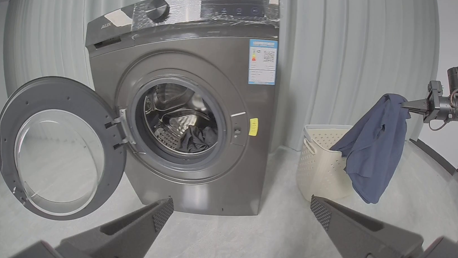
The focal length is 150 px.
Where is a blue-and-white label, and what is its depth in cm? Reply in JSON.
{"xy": [262, 50], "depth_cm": 32.1}
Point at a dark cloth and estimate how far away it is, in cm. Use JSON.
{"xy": [373, 147], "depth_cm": 30.2}
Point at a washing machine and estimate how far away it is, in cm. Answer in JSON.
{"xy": [178, 110], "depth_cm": 70.9}
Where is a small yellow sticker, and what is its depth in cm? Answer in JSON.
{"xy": [253, 131], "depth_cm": 41.5}
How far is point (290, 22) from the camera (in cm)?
71.8
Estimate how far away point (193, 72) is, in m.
0.35
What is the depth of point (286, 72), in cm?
84.7
